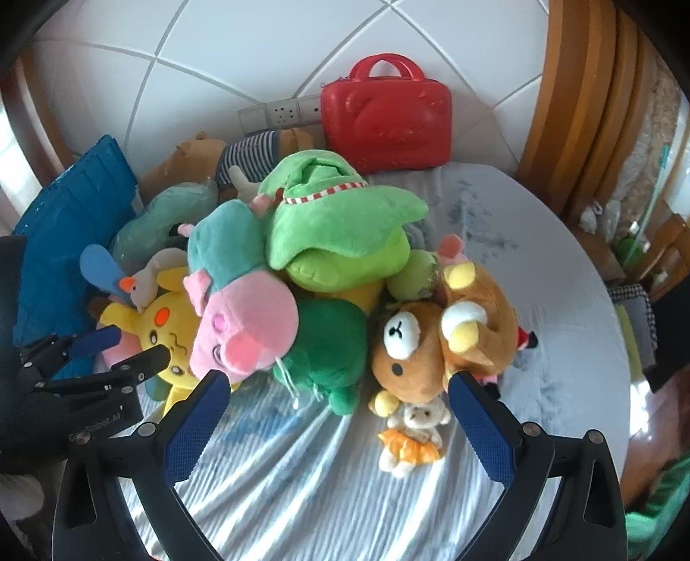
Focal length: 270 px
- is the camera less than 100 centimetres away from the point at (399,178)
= yes
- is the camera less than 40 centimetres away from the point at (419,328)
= yes
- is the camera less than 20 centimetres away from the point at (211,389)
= yes
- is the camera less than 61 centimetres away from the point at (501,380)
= yes
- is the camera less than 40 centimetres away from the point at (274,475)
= yes
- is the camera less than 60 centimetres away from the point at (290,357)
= yes
